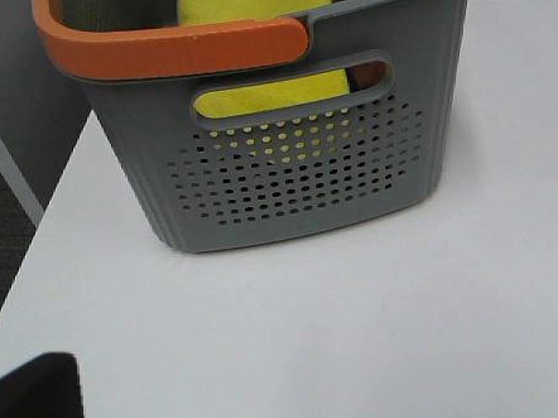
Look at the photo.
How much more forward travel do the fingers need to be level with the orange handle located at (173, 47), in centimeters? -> 22.1 centimeters.
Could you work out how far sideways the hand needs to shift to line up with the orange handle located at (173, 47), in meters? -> Something like 0.076 meters to the left.
